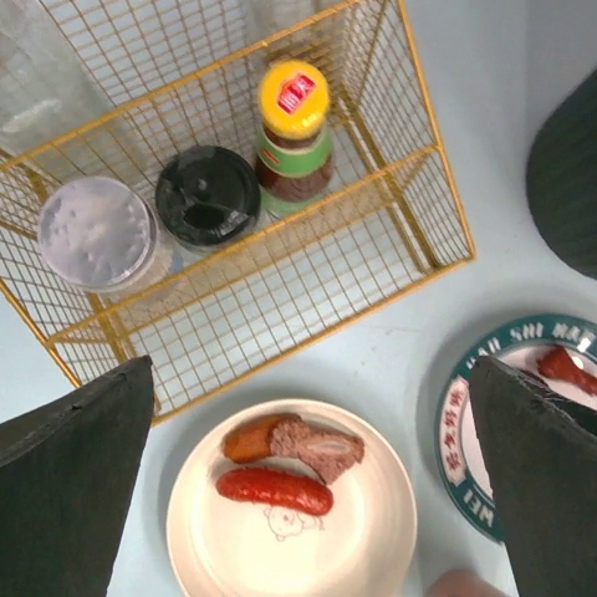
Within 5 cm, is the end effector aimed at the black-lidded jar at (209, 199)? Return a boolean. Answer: False
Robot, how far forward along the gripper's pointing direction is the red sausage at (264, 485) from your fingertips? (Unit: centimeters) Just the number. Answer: 7.8
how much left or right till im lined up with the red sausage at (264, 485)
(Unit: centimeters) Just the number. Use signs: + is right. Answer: -4.0
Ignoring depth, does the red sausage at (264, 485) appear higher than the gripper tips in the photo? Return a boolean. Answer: False
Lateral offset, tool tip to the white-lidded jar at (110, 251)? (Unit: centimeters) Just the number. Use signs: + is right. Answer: -10.2
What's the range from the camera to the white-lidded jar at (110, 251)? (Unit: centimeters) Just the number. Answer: 26.9
